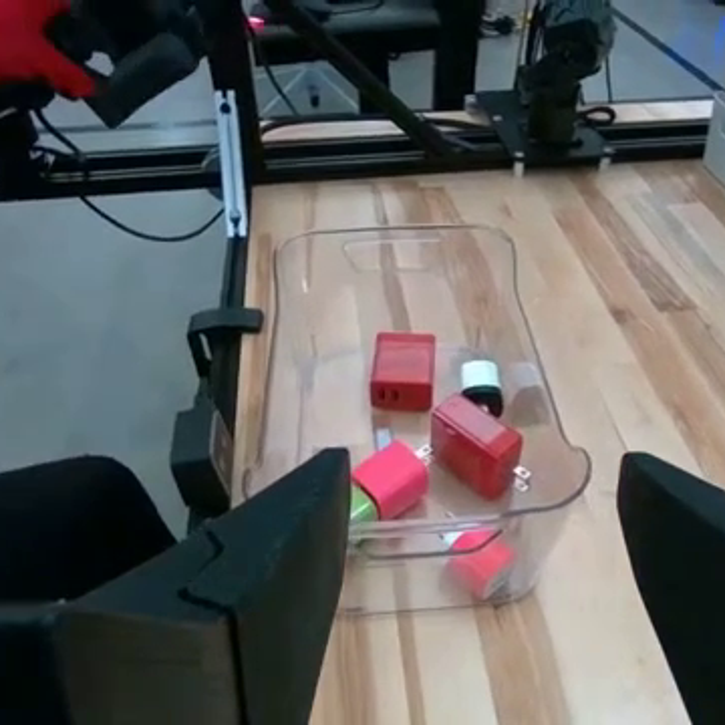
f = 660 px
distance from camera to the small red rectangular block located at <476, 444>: 16 inches.
